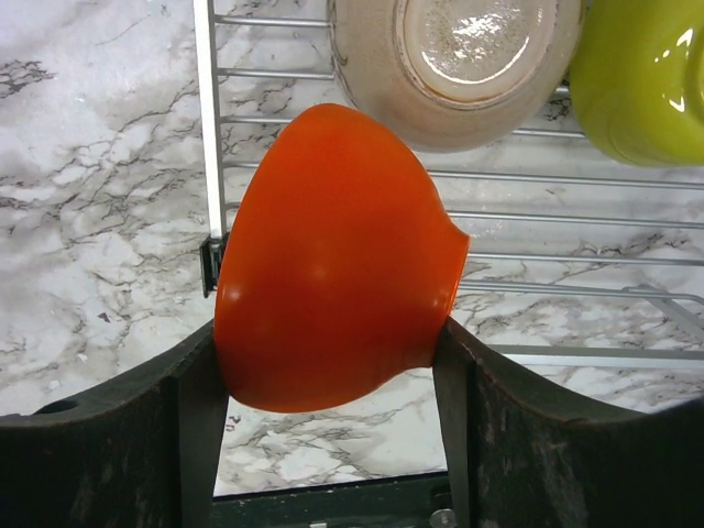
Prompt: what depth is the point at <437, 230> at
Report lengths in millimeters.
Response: approx. 130 millimeters

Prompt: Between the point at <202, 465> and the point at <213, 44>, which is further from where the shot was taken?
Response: the point at <213, 44>

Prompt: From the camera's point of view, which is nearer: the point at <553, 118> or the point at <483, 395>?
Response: the point at <483, 395>

